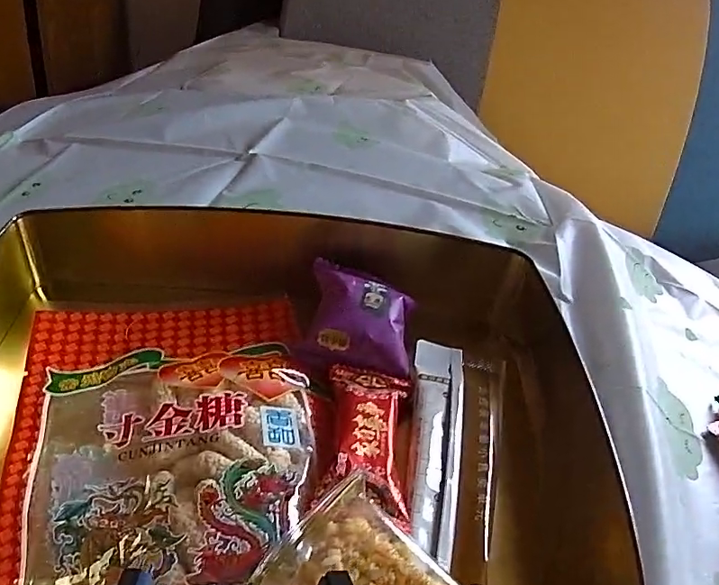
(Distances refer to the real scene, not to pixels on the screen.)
> Checking: how far is the spot at <4, 88> from the spot at <629, 583>? No need to be exact.
My estimate is 47 inches.
> How far away from the viewer does the spot at <130, 547> sit? No need to be exact.
Close to 6 inches.
> does the spot at <629, 583> exceed 10 inches in distance from the camera
True or false?
False
> Calculate the distance from the spot at <601, 206> to the spot at <157, 403>. No need to be exact.
Roughly 37 inches in a straight line.
